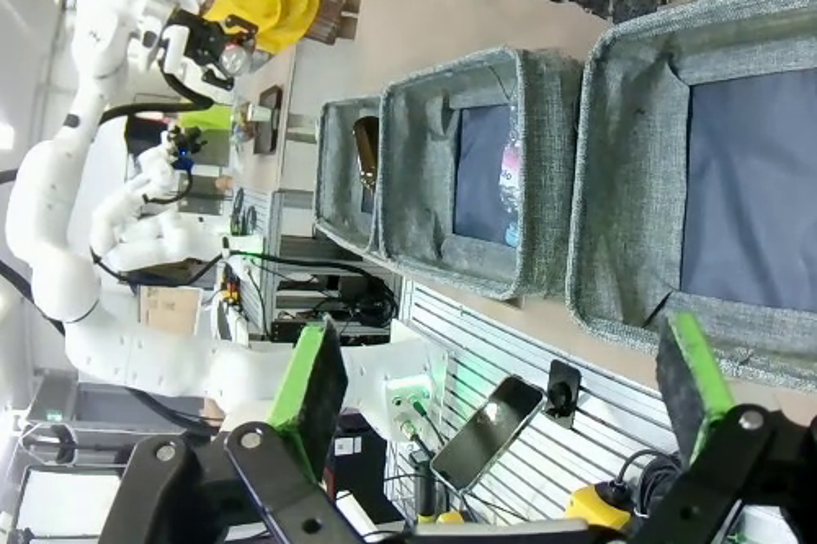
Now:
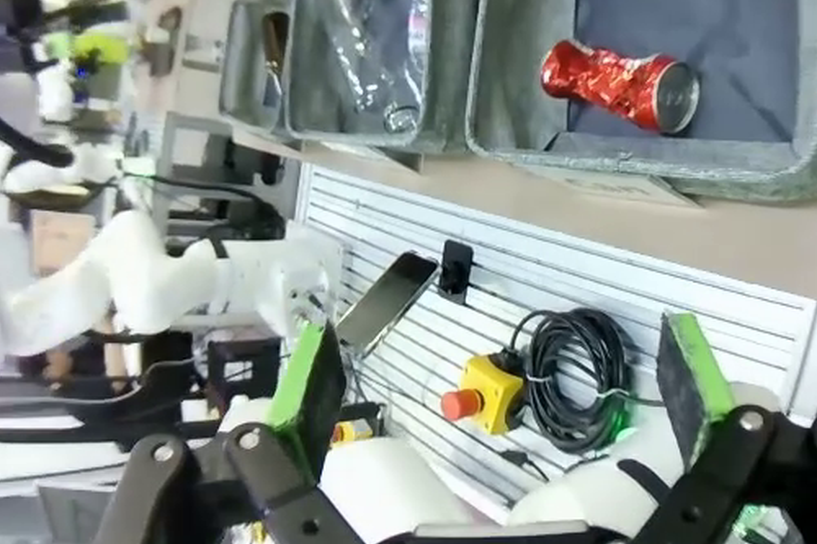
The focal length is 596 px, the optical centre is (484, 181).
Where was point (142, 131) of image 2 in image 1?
[249, 207]
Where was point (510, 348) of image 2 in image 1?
[618, 481]
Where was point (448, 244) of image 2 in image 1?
[554, 363]
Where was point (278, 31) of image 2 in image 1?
[371, 139]
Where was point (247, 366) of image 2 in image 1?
[356, 441]
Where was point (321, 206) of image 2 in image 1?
[425, 308]
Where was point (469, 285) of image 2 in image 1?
[577, 409]
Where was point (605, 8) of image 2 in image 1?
[720, 148]
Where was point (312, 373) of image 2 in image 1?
on the gripper
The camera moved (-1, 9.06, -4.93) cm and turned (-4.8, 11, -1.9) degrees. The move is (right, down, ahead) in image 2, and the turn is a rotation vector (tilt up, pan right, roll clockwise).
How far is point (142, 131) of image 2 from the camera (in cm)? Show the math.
Same point in image 1: (249, 207)
Lens distortion: too large to triangulate
Depth by eye ≈ 236.0 cm
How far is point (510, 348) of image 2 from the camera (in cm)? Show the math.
Same point in image 1: (618, 481)
Lens distortion: too large to triangulate
Depth by eye ≈ 70.8 cm
